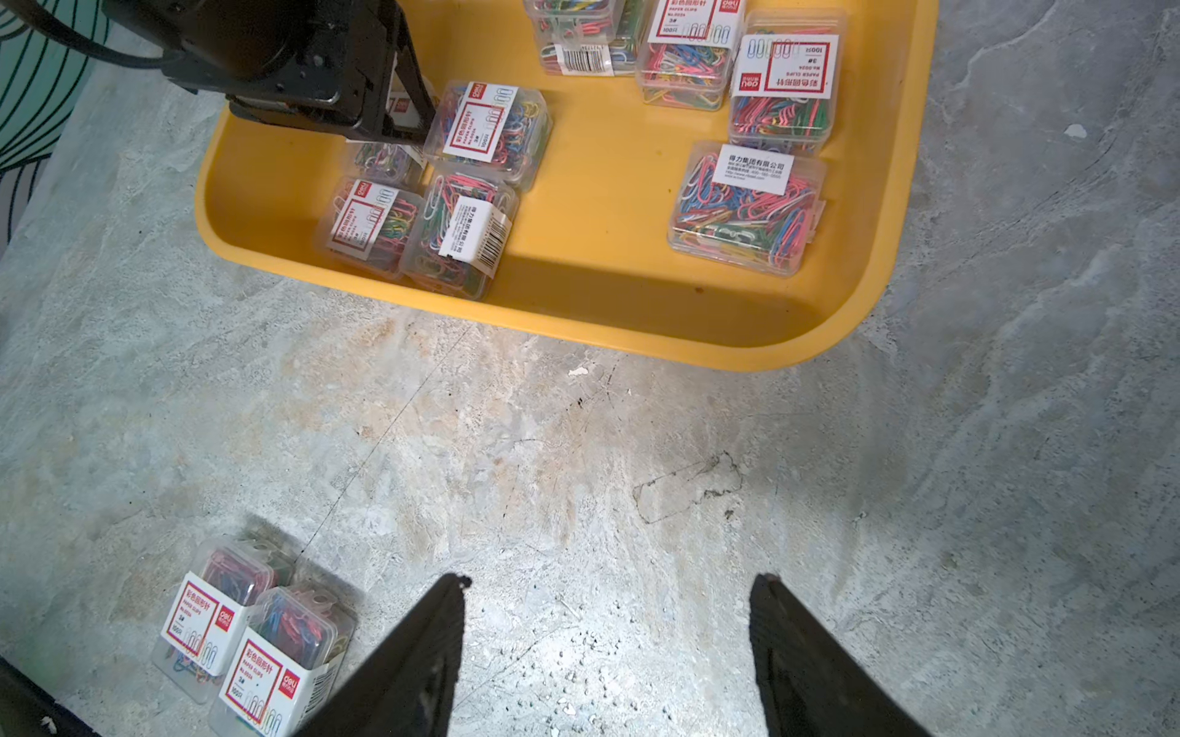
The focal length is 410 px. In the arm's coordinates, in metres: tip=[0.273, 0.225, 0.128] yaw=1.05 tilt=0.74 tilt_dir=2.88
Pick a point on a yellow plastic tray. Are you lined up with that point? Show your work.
Yellow plastic tray: pixel (592, 280)
Spot straight below the gripper: (656, 532)
Gap right in the picture ≈ -0.034 m
Gap up in the picture ≈ 0.132 m
Picture right, in the arm's axes = (cos(yaw), sin(yaw)) = (cos(1.05), sin(1.05)) = (0.498, 0.867)
Picture up, in the arm's axes = (-sin(yaw), cos(yaw)) = (-0.867, 0.498)
Move = gap right × picture right + gap up × picture up = -0.034 × (0.498, 0.867) + 0.132 × (-0.867, 0.498) = (-0.131, 0.036) m
Target = tip + move = (0.273, 0.225) + (-0.131, 0.036) = (0.142, 0.261) m
Length of the move = √((-0.131)² + 0.036²) = 0.136 m
Lined up (within 0.02 m)? 0.136 ≥ 0.02, so no
